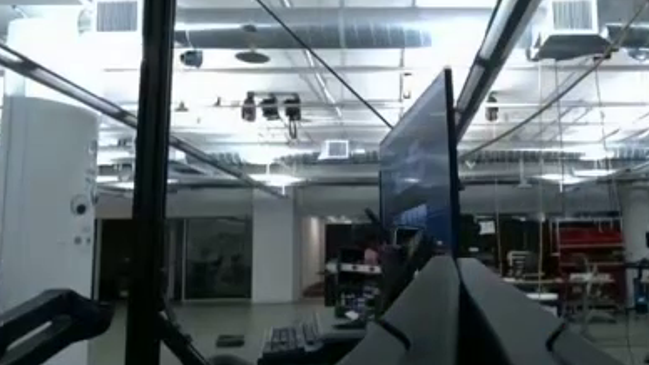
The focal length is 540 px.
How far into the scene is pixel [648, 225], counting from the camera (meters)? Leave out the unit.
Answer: 5.29
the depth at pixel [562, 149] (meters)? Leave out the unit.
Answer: 5.14
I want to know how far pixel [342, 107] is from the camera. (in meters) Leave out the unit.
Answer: 5.20
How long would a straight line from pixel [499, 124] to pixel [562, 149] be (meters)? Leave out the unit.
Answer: 0.75
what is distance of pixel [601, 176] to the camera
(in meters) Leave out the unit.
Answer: 5.31
